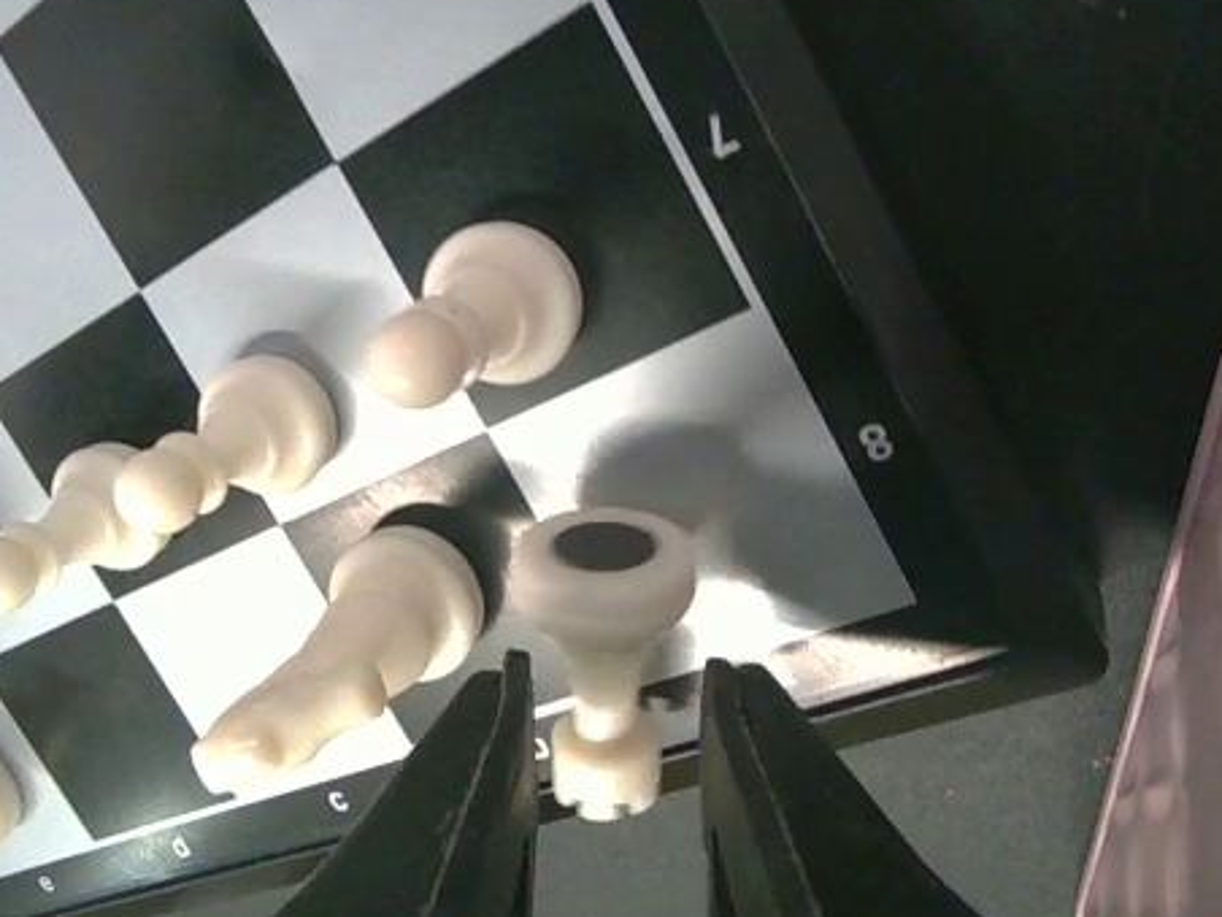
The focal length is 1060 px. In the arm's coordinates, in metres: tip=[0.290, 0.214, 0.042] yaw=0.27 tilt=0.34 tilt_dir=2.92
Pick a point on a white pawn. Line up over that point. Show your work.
White pawn: at (498, 315)
Where the gripper would land: (665, 622)
Offset right in the picture ≈ -0.013 m
Offset up in the picture ≈ 0.036 m
Picture right, in the arm's axes = (cos(yaw), sin(yaw)) = (cos(0.27), sin(0.27)) = (0.964, 0.267)
Picture up, in the arm's axes = (-sin(yaw), cos(yaw)) = (-0.267, 0.964)
Move = offset right × picture right + offset up × picture up = -0.013 × (0.964, 0.267) + 0.036 × (-0.267, 0.964) = (-0.022, 0.031) m
Goal = tip + move = (0.290, 0.214) + (-0.022, 0.031) = (0.268, 0.245) m
Distance to move = √((-0.022)² + 0.031²) = 0.038 m
Lined up before moving (within 0.02 m)? 0.038 ≥ 0.02, so no
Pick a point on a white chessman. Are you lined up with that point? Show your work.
White chessman: at (401, 620)
Where the gripper would land: (665, 622)
Offset right in the picture ≈ -0.025 m
Offset up in the picture ≈ 0.002 m
Picture right, in the arm's axes = (cos(yaw), sin(yaw)) = (cos(0.27), sin(0.27)) = (0.964, 0.267)
Picture up, in the arm's axes = (-sin(yaw), cos(yaw)) = (-0.267, 0.964)
Move = offset right × picture right + offset up × picture up = -0.025 × (0.964, 0.267) + 0.002 × (-0.267, 0.964) = (-0.025, -0.005) m
Goal = tip + move = (0.290, 0.214) + (-0.025, -0.005) = (0.265, 0.209) m
Distance to move = √((-0.025)² + (-0.005)²) = 0.025 m
Lined up (within 0.02 m)? 0.025 ≥ 0.02, so no
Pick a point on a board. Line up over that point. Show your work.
Board: at (150, 17)
Where the gripper would land: (665, 622)
Offset right in the picture ≈ -0.055 m
Offset up in the picture ≈ 0.062 m
Picture right, in the arm's axes = (cos(yaw), sin(yaw)) = (cos(0.27), sin(0.27)) = (0.964, 0.267)
Picture up, in the arm's axes = (-sin(yaw), cos(yaw)) = (-0.267, 0.964)
Move = offset right × picture right + offset up × picture up = -0.055 × (0.964, 0.267) + 0.062 × (-0.267, 0.964) = (-0.070, 0.045) m
Goal = tip + move = (0.290, 0.214) + (-0.070, 0.045) = (0.220, 0.259) m
Distance to move = √((-0.070)² + 0.045²) = 0.083 m
Lined up before moving (within 0.02 m)? 0.083 ≥ 0.02, so no
